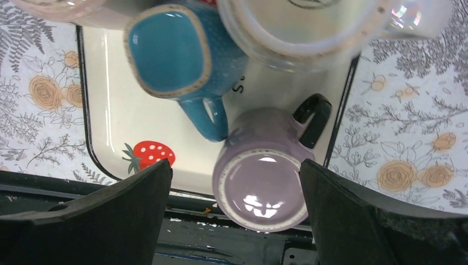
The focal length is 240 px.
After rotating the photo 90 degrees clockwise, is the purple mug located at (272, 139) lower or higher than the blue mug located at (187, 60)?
lower

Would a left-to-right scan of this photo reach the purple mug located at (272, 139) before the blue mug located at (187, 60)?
no

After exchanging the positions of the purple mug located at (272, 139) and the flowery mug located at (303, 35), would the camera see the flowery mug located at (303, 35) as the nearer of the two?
no

